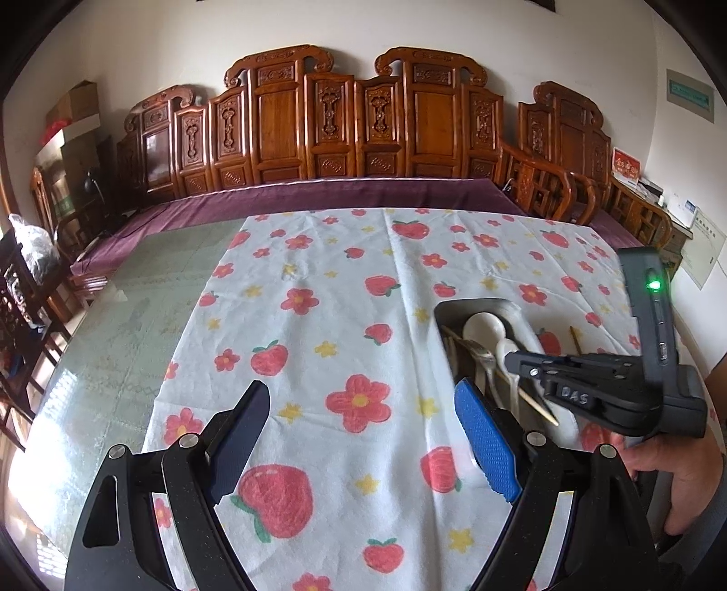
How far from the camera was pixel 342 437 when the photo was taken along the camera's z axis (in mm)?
264

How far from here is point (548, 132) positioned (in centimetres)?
98.5

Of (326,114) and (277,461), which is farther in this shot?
(326,114)

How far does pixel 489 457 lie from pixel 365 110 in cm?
131.3

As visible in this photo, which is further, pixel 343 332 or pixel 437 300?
pixel 437 300

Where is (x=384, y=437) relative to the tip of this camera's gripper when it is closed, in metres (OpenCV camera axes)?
(0.022, 0.096, 0.132)

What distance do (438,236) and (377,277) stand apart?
0.628 ft

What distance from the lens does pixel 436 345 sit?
289 mm

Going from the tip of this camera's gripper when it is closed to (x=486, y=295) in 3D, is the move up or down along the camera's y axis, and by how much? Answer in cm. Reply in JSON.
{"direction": "up", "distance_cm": 5.7}

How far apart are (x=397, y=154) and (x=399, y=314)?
101.2 centimetres

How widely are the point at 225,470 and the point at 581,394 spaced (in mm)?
179

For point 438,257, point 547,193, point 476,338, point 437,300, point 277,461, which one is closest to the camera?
point 277,461

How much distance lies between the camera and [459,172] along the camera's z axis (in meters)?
1.143

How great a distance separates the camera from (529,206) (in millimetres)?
908

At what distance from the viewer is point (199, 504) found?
0.048 meters

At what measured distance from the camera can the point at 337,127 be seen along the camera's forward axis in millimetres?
1046

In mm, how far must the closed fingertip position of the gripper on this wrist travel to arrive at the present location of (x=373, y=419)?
168

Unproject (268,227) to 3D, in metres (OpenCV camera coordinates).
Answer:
(-0.213, -0.183, 0.584)

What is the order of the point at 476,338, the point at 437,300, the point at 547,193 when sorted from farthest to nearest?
the point at 547,193 > the point at 437,300 > the point at 476,338

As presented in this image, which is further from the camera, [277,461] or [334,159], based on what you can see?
[334,159]

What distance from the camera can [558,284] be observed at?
1.430 ft

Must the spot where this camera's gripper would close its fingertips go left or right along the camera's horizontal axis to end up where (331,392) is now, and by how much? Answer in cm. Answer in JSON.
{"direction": "left", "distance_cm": 3.6}

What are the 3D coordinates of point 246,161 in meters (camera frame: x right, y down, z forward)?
(-0.547, -0.697, 1.102)

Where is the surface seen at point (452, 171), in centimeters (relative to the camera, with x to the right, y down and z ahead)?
(41.7, -64.0, 114.3)

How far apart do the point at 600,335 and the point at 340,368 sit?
1.415ft

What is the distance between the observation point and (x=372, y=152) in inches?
43.58

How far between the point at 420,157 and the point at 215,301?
109.5 centimetres
